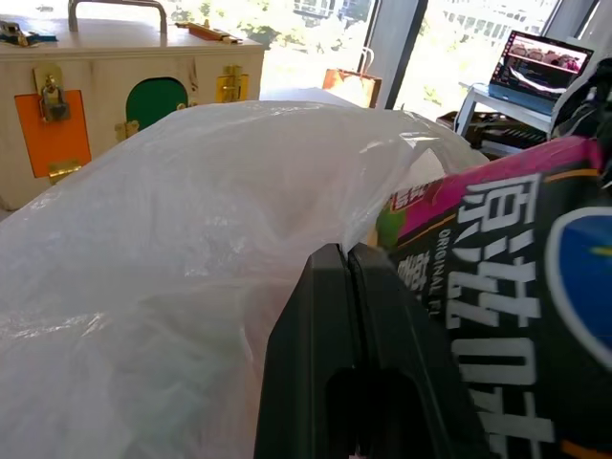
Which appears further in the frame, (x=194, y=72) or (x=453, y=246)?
(x=194, y=72)

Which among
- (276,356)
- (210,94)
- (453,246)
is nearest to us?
(276,356)

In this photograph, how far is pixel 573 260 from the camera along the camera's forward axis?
72 mm

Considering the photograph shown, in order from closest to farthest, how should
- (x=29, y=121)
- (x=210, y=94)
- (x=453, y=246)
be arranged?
(x=453, y=246), (x=29, y=121), (x=210, y=94)

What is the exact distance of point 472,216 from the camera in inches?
3.86

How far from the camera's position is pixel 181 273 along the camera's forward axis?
0.117 meters

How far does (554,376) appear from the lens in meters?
0.069

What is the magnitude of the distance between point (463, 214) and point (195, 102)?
1.295 ft

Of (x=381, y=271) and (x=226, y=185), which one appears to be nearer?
(x=381, y=271)

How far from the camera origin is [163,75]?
38.4cm

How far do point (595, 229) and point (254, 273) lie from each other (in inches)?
3.30

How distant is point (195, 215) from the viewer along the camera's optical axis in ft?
0.406

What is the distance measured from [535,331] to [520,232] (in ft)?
0.074

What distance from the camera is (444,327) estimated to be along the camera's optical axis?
8.9 cm

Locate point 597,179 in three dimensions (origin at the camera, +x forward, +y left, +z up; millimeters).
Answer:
(82, -64, 11)

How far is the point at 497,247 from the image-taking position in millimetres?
86

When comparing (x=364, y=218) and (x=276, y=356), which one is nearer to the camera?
(x=276, y=356)

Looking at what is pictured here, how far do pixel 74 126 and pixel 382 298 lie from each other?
0.366 metres

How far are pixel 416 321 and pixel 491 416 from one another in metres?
0.028

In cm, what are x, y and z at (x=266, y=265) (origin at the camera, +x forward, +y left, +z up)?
(11.4, 1.1, -1.0)

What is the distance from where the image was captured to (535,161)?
0.094m

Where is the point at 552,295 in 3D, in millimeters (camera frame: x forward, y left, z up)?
(72, -48, -12)

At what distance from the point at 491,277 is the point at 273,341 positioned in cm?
5.1
